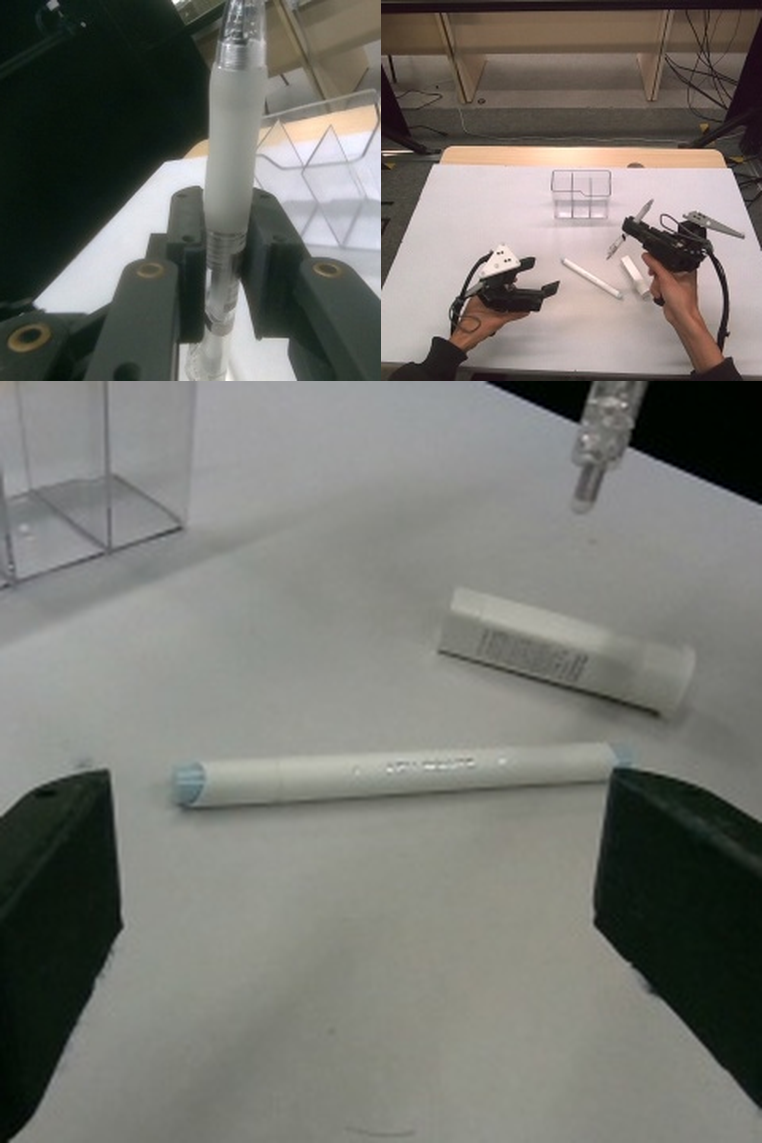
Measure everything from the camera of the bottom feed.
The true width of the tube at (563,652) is 2.3 cm.
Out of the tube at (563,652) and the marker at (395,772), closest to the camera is the marker.
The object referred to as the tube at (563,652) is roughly 8.8 cm long.
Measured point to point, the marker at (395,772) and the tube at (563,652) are 9.1 cm apart.
